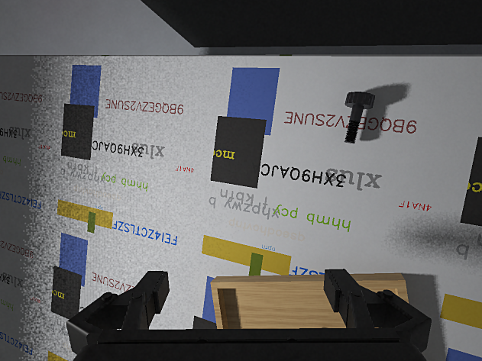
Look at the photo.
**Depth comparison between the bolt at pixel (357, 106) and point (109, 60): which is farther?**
point (109, 60)

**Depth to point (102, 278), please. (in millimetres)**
about 296mm

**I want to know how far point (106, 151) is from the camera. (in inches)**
about 11.3in

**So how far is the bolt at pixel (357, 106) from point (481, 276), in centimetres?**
about 14.5cm

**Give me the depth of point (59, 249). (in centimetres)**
about 31.7cm

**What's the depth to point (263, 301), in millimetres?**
about 232mm

